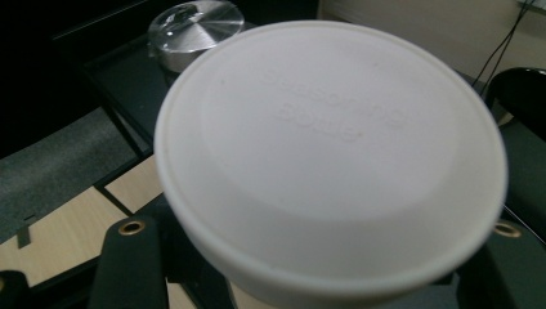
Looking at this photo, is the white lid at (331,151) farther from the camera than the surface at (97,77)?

No.

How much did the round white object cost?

I can't tell its price from a photo.

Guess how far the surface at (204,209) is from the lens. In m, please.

Looks like 0.064 meters.

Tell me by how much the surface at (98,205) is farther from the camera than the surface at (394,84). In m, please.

Roughly 0.481 meters farther from the camera.

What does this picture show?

A round white object with faint raised lettering on top fills much of the view, with a clear container with a shiny metallic top behind it and dark parts with brass-colored rings near the bottom.

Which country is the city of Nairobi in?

Nairobi is in Kenya.

